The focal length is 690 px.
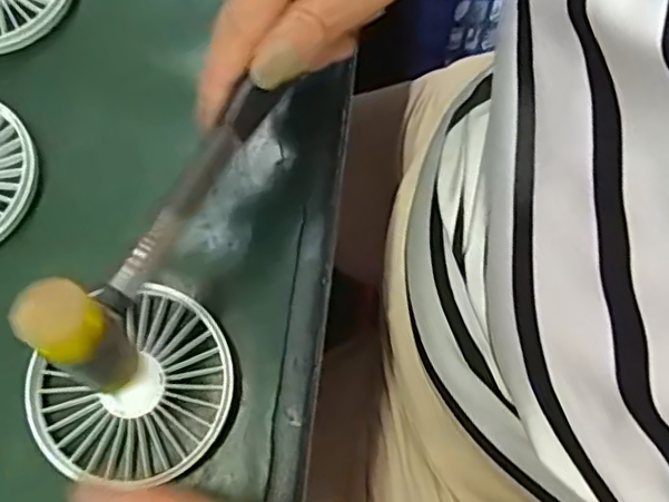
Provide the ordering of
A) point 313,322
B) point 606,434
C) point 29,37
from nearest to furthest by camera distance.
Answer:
point 606,434 → point 313,322 → point 29,37

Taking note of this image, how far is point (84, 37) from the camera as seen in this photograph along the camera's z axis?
358mm

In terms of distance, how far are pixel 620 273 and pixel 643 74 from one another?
60mm

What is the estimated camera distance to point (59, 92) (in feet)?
1.14

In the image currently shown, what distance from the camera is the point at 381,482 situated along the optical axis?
0.46 meters

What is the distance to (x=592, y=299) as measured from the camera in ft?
0.73

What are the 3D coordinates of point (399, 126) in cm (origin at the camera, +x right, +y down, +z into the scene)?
(4.9, -9.5, 53.6)

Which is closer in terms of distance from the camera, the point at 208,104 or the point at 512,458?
the point at 208,104

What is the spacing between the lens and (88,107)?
34.4cm

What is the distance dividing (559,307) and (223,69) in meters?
0.16

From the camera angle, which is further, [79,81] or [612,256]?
[79,81]

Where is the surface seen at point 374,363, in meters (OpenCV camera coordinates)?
(0.032, 0.091, 0.548)

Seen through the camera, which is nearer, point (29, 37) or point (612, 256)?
point (612, 256)

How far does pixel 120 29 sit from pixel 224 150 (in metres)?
0.14

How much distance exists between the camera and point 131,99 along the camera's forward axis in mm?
347

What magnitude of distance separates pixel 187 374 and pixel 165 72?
156 mm

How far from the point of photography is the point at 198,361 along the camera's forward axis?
0.31 meters

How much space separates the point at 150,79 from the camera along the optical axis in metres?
0.35

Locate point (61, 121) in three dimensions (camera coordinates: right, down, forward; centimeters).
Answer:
(-13.4, -6.3, 34.1)

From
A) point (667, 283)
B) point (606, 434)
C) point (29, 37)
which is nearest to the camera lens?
point (667, 283)

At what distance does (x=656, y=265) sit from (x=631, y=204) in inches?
0.83

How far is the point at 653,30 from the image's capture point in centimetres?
20.8

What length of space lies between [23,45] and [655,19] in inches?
11.64
